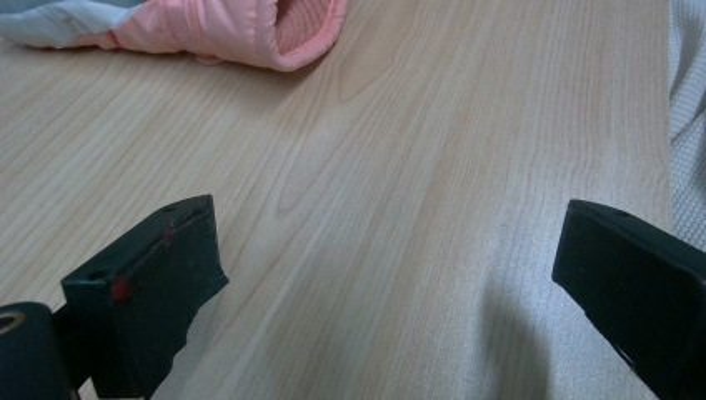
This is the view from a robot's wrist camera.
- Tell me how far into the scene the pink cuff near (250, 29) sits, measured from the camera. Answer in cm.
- 14.7 centimetres
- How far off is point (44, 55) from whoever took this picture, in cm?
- 19.7 centimetres
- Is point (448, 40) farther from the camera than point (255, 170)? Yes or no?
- Yes
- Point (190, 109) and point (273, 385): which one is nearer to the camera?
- Point (273, 385)
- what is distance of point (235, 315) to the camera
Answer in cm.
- 11.4 centimetres
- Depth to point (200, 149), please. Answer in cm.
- 15.2 centimetres
